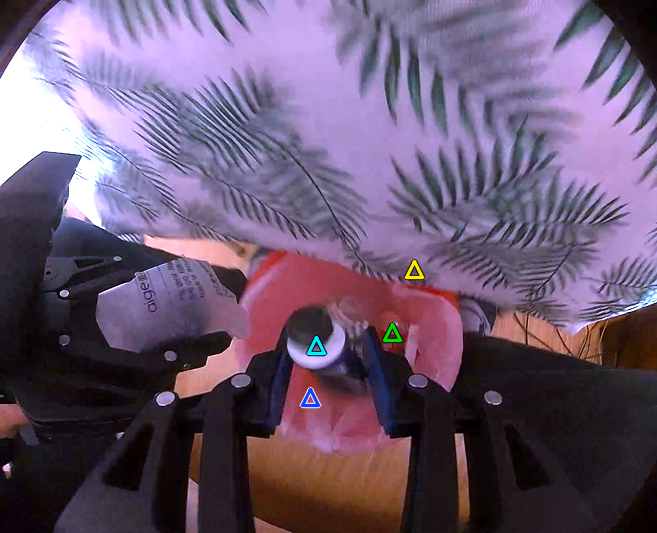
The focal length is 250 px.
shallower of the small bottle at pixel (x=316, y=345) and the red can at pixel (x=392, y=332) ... The small bottle.
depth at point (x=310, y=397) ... 37.7 cm.
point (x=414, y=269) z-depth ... 22.8 cm.
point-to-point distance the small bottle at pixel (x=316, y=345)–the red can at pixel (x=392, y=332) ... 40.1 cm.
